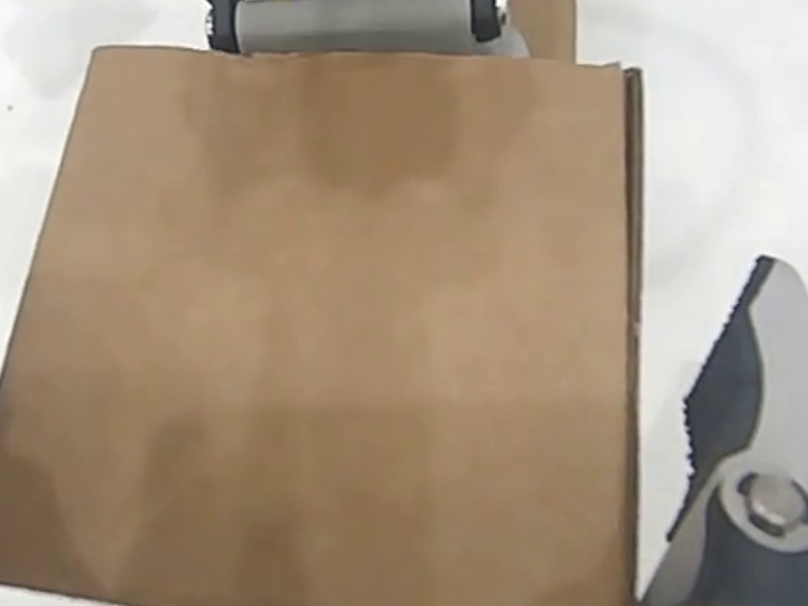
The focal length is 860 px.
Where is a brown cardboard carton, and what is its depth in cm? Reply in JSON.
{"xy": [324, 429], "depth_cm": 10.1}
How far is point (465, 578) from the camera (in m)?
0.09
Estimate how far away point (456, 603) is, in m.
0.09
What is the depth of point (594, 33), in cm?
21.5
